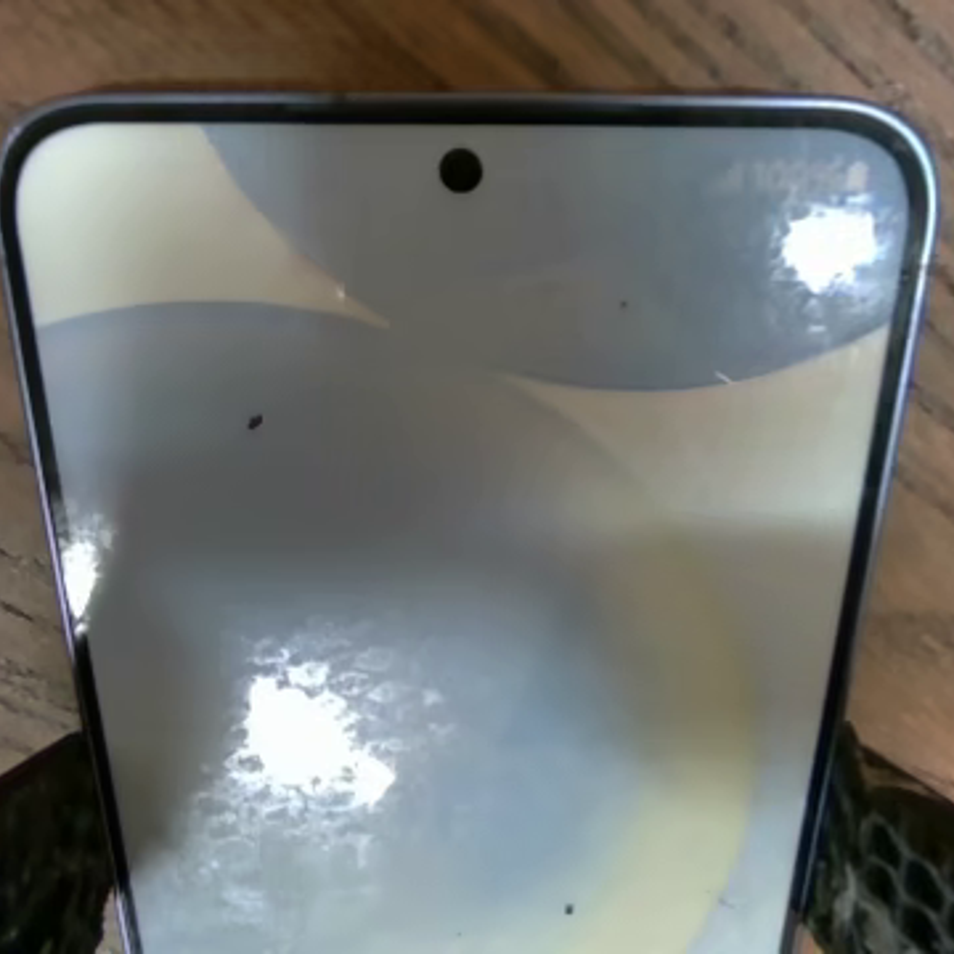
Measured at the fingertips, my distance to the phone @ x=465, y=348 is 5.0 centimeters.
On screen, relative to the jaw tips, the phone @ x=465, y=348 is higher.
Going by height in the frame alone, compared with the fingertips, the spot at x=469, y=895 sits lower.
